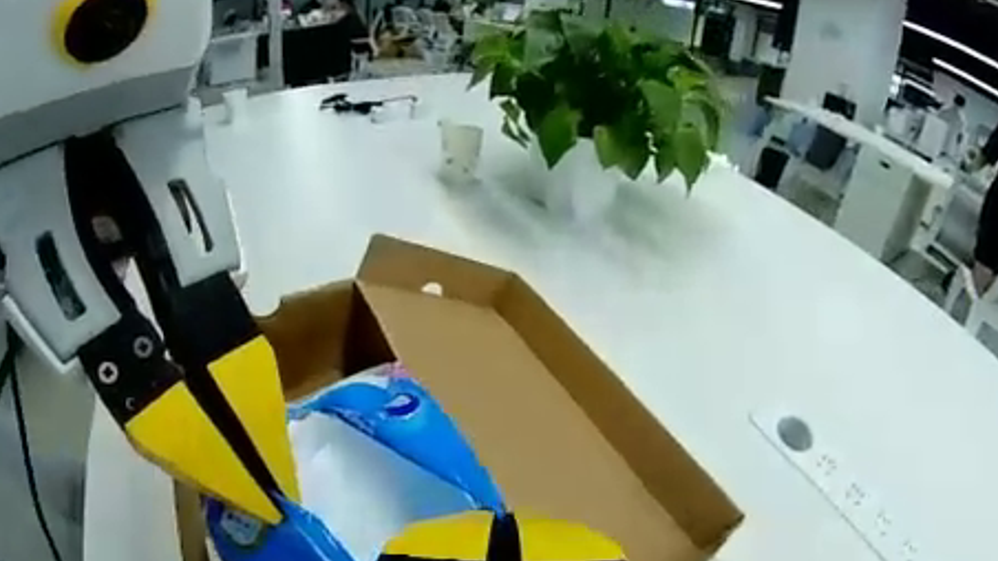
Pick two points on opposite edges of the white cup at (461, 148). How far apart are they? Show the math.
True size ~ 9.5 cm
Endpoints: (461, 124), (461, 182)
Apparent size = 182 - 124 = 58 px
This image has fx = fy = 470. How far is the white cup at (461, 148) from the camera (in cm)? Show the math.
Distance from the camera = focal length * true size / apparent size = 470 * 9.5 / 58 = 77.0 cm
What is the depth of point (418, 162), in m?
0.815
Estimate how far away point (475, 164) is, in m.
0.752
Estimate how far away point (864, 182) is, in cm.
218.5
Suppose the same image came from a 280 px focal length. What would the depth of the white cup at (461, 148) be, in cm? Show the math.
Distance from the camera = focal length * true size / apparent size = 280 * 9.5 / 58 = 45.9 cm
